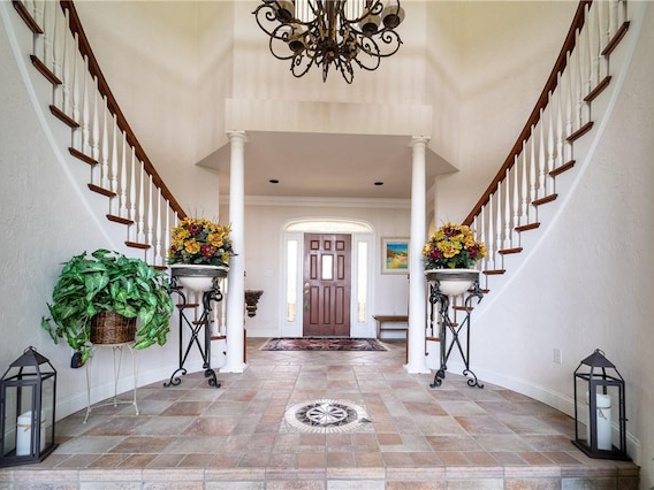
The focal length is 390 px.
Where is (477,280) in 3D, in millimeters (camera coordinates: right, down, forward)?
(1371, 319, 3477)

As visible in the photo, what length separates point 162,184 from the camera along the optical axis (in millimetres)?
3747

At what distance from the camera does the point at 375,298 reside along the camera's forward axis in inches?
277

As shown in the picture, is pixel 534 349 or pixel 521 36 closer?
pixel 534 349

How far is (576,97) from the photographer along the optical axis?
279 cm

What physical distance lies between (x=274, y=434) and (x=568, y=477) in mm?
1599

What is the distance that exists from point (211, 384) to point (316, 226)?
13.7 feet

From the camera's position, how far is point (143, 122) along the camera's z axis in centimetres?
426

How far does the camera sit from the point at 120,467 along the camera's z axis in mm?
1951

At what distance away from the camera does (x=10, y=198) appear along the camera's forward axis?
2158 millimetres

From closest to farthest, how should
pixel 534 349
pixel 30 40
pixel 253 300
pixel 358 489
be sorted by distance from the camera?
pixel 358 489 → pixel 30 40 → pixel 534 349 → pixel 253 300

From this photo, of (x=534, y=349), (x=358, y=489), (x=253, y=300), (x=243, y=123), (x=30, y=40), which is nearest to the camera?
(x=358, y=489)

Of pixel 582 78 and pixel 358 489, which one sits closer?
pixel 358 489

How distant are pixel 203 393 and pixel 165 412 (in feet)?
1.52

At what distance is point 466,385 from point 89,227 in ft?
11.0

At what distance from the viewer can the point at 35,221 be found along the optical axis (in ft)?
7.74

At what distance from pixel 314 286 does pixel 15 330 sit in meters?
5.10

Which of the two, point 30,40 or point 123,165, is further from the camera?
point 123,165

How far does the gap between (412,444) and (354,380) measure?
149 centimetres

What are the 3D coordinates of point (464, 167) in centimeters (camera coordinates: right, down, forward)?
(172, -97, 477)

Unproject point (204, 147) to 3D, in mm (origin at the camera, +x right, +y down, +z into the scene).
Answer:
(-1417, -1130, 4530)

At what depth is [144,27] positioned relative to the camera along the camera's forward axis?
4226mm

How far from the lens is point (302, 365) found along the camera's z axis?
435cm
